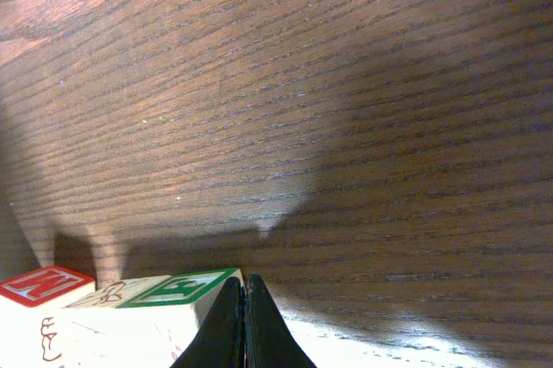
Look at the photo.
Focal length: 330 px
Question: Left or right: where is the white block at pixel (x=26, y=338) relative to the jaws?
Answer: Left.

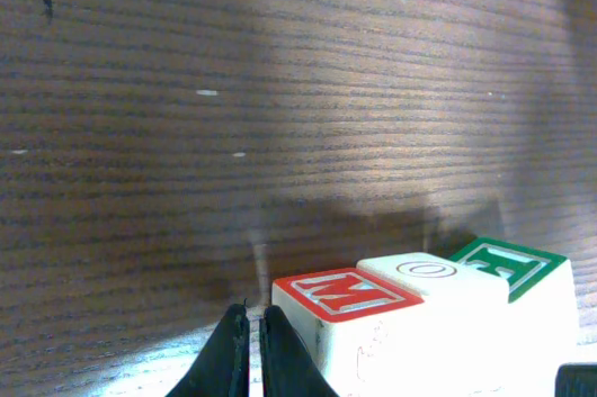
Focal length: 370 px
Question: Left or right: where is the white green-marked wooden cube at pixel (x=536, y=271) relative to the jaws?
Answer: Right.

